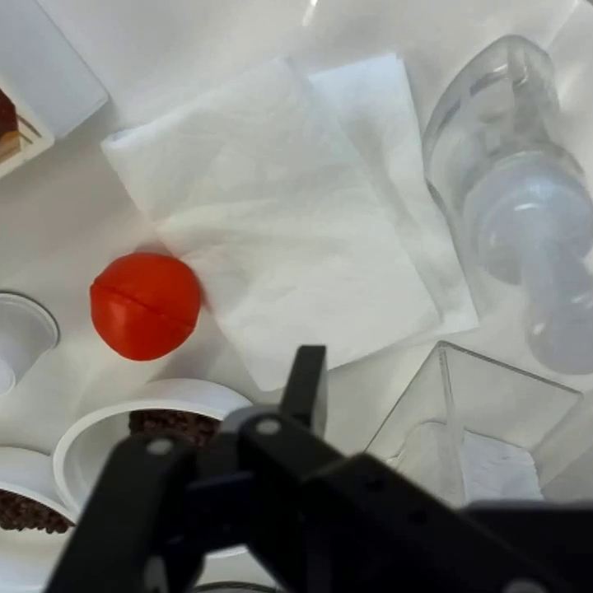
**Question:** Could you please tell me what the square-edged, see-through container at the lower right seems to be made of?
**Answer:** It seems to be made of clear plastic or glass.

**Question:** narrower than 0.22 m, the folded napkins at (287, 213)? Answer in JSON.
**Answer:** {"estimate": true}

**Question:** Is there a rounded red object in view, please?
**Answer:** Yes, there is a rounded red object on the left side.

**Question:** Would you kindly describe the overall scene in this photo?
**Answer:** The photo looks down at a white surface holding a variety of items, with a black gripper reaching in from the bottom. Folded white paper lies near the middle, and around it are a rounded red object, white bowls with small brown pieces, and some clear containers. Part of a white box shows in the upper left corner.

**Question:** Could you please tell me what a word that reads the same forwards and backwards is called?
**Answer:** A palindrome

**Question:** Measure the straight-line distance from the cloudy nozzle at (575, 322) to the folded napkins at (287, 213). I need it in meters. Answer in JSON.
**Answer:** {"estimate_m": 0.187}

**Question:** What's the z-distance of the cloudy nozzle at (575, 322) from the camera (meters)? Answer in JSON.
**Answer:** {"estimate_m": 0.173}

